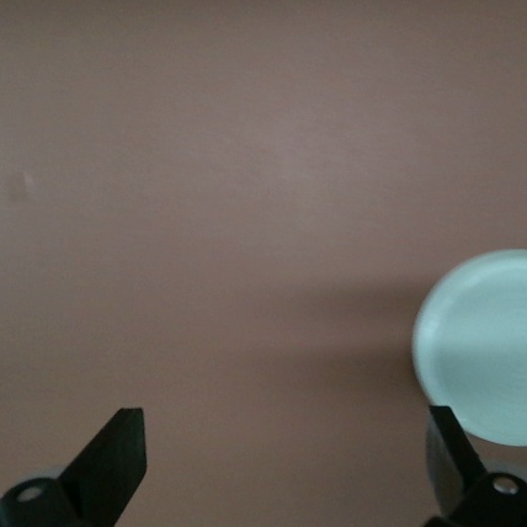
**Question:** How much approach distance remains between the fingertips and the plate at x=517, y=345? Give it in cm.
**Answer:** 23.1 cm

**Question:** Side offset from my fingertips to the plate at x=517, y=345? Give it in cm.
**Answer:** right by 18.0 cm

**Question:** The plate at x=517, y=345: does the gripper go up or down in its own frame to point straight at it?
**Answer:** down

